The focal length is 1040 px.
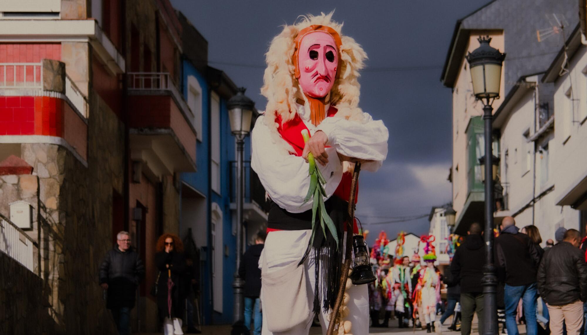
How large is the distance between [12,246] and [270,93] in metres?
8.30

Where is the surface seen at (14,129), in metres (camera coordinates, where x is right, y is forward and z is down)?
(-3.92, 14.58, -0.53)

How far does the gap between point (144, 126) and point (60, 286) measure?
589 centimetres

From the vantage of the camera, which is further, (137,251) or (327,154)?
(137,251)

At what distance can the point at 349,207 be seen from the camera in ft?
16.3

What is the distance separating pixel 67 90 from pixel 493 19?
25.4 m

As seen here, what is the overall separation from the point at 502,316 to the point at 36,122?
781 cm

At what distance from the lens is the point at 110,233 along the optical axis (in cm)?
1797

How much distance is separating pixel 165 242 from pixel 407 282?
9395 millimetres

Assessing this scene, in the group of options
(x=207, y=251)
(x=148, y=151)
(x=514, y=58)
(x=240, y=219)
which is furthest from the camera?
(x=514, y=58)

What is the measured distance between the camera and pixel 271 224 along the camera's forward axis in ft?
16.9

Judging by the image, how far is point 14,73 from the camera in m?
15.2

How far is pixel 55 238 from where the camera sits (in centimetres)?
1431

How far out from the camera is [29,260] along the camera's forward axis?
538 inches

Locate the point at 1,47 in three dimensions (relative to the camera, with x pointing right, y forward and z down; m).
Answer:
(-4.63, 16.44, -1.91)

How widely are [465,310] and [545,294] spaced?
1.29 meters

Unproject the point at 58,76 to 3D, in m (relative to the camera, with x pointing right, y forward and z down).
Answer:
(-3.27, 14.46, -1.28)

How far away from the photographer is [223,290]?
31.8 m

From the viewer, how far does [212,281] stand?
3020 cm

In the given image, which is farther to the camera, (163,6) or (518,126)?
(518,126)

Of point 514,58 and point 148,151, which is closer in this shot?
point 148,151

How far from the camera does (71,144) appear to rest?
15.2m

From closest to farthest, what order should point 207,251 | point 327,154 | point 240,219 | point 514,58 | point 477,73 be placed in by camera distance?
point 327,154
point 477,73
point 240,219
point 207,251
point 514,58
